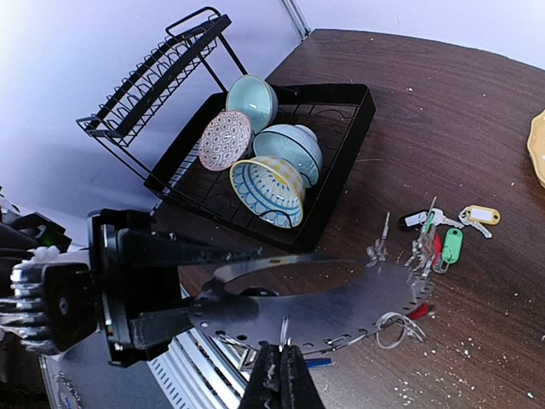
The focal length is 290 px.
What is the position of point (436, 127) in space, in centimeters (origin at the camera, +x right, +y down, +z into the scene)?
(25.4, -11.9, 40.2)

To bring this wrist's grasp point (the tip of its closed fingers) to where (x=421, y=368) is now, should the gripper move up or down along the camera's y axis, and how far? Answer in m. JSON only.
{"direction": "down", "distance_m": 0.136}

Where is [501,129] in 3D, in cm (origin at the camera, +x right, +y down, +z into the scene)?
(34.9, -11.3, 34.4)

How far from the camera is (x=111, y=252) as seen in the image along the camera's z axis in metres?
0.148

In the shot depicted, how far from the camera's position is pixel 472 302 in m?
0.273

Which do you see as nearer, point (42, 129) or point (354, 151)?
point (354, 151)

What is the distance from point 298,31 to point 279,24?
71 mm

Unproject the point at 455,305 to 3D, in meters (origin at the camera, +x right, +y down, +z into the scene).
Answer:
(0.211, 0.122, 0.282)

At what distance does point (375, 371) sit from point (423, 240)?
17.3cm

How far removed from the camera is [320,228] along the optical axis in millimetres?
372

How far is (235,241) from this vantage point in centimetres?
47.6

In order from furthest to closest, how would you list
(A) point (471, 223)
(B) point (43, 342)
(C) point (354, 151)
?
(C) point (354, 151), (A) point (471, 223), (B) point (43, 342)

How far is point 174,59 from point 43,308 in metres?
0.589

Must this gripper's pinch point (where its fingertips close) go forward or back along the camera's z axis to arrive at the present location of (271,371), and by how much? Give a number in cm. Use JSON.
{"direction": "back", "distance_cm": 1.7}

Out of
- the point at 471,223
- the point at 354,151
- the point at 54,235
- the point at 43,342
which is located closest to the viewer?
the point at 43,342

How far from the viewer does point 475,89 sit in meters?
0.395

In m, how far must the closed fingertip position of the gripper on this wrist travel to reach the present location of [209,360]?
0.370

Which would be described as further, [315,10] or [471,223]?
[315,10]

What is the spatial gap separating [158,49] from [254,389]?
623 millimetres

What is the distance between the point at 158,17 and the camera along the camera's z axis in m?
0.498

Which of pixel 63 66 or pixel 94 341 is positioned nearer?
pixel 63 66

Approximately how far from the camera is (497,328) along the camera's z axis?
24.3 cm

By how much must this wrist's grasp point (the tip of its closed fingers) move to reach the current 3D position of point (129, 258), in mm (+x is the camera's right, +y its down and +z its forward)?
(-84, -23, 56)

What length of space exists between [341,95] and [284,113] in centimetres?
12.8

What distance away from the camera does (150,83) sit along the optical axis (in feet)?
1.718

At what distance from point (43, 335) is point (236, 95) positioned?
0.530 metres

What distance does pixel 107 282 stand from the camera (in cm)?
14.5
